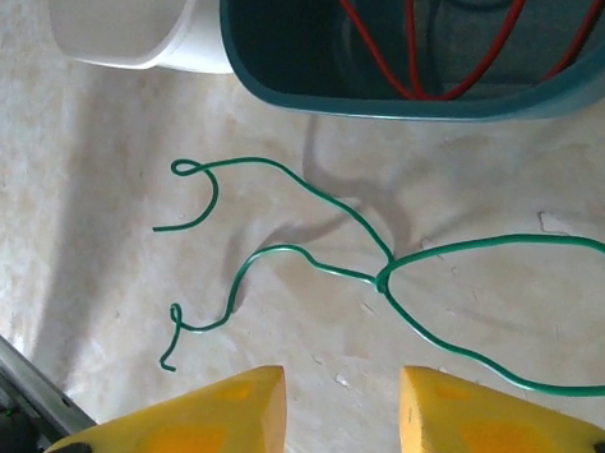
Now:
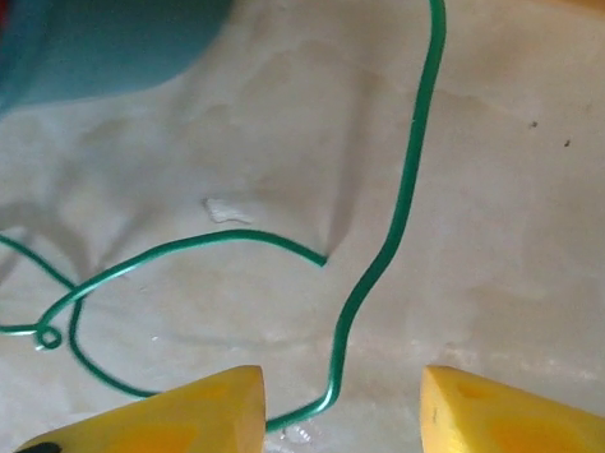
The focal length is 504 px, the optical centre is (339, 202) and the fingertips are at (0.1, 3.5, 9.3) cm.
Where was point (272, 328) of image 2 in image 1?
[570, 327]
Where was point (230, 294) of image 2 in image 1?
[538, 290]
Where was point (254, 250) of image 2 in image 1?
[579, 259]
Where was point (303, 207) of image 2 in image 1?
out of view
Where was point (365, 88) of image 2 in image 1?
out of view
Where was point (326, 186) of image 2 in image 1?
out of view
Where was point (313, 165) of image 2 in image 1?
out of view
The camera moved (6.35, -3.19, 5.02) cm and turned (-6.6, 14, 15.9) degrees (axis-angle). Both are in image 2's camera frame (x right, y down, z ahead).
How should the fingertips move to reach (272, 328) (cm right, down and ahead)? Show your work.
In image 1: (570, 327)
Lens distortion: small
Corrected for the turn = (570, 327) rotated by (6.6, -14, -15.9) degrees = (447, 215)
Disparity in x = 447 − 272 = 175 px
Pixels from centre = 447 − 339 = 108 px
Depth = (focal length × move right − pixels from centre × move ahead) ÷ disparity = (504 × 6.35 − 108 × 5.02) ÷ 175 = (3200.4 − 542.16) ÷ 175 = 2658.24 ÷ 175 = 15.2 cm
Right of the camera = (x − centre x) × depth ÷ focal length = (272 − 339) × 15.2 ÷ 504 = -2.0 cm
Down from the camera = (y − centre y) × depth ÷ focal length = (328 − 202) × 15.2 ÷ 504 = 3.8 cm
Offset = (right, down, depth) − fingertips = (-2.0, 3.8, 15.2) − (0.1, 3.5, 9.3) = (-2.1, 0.3, 5.9) cm
Would closing now pinch that exact spot? no
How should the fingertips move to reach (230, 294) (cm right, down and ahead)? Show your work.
In image 1: (538, 290)
Lens distortion: small
Corrected for the turn = (538, 290) rotated by (6.6, -14, -15.9) degrees = (413, 191)
Disparity in x = 413 − 230 = 183 px
Pixels from centre = 413 − 339 = 74 px
Depth = (focal length × move right − pixels from centre × move ahead) ÷ disparity = (504 × 6.35 − 74 × 5.02) ÷ 183 = (3200.4 − 371.48) ÷ 183 = 2828.92 ÷ 183 = 15.5 cm
Right of the camera = (x − centre x) × depth ÷ focal length = (230 − 339) × 15.5 ÷ 504 = -3.4 cm
Down from the camera = (y − centre y) × depth ÷ focal length = (294 − 202) × 15.5 ÷ 504 = 2.8 cm
Offset = (right, down, depth) − fingertips = (-3.4, 2.8, 15.5) − (0.1, 3.5, 9.3) = (-3.5, -0.7, 6.2) cm
Would closing now pinch that exact spot? no
